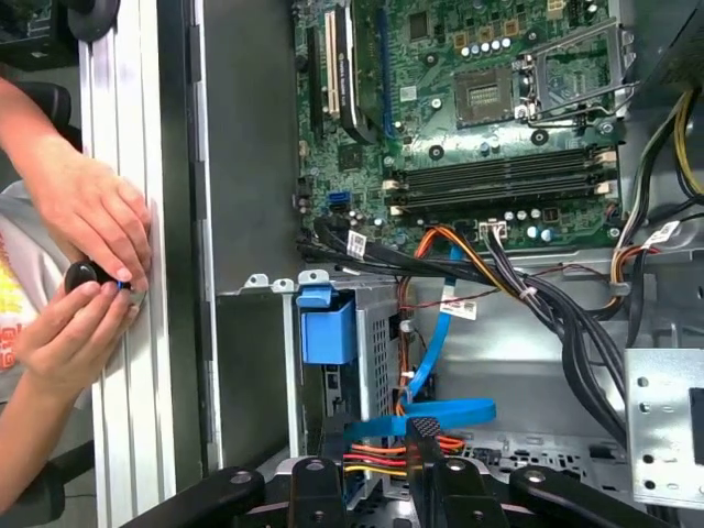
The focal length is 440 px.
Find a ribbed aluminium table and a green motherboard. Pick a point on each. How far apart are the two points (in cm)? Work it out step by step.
Ribbed aluminium table: at (122, 418), depth ≈ 48.4 cm
Green motherboard: at (495, 122), depth ≈ 32.5 cm
Difference in the image plane ≈ 45.7 cm
Depth difference = 48.4 - 32.5 = 15.9 cm
Distance = √(difference in the image plane² + depth difference²) = √(45.7² + 15.9²) = 48.4 cm
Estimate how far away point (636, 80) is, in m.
0.273
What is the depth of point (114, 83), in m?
0.489
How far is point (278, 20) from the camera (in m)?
0.361
